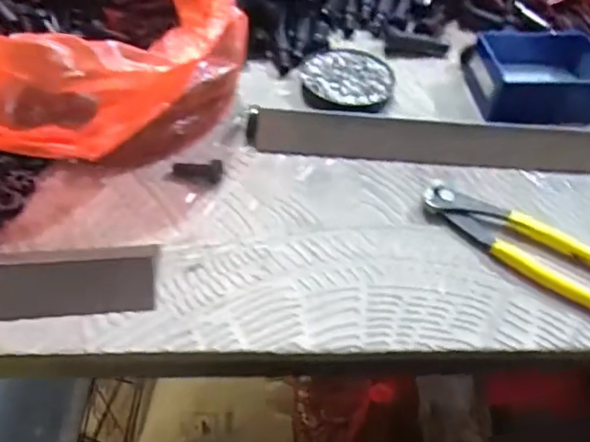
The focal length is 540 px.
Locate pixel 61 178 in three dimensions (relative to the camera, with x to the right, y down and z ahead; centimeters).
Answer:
(-18.0, -3.3, 41.8)

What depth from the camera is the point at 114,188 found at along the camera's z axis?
0.410 m

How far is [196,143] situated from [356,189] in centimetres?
13.8

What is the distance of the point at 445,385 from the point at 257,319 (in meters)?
0.830

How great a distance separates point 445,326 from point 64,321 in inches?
9.61

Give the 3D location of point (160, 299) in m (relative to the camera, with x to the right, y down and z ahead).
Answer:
(-0.088, 0.051, 0.355)

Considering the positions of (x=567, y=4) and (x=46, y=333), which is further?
(x=567, y=4)

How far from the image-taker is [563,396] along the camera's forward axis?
0.980 m

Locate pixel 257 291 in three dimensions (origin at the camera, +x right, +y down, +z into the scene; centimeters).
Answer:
(-2.5, 4.7, 36.2)

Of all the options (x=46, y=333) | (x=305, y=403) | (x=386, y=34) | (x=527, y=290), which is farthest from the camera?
(x=305, y=403)

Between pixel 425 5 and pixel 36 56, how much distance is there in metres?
0.441

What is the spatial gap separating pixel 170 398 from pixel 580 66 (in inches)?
33.49

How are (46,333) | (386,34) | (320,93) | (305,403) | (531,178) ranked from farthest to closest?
(305,403), (386,34), (320,93), (531,178), (46,333)

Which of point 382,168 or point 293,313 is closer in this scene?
point 293,313

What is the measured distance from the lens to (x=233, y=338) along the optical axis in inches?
13.30

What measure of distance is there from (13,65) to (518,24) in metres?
0.490

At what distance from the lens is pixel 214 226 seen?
39.6 centimetres

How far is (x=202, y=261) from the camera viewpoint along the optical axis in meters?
0.376

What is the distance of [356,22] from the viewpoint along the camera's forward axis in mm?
578

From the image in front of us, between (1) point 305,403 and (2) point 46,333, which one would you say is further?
(1) point 305,403

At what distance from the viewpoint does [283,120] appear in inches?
17.74

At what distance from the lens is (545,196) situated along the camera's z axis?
0.438 meters

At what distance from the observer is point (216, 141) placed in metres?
0.453
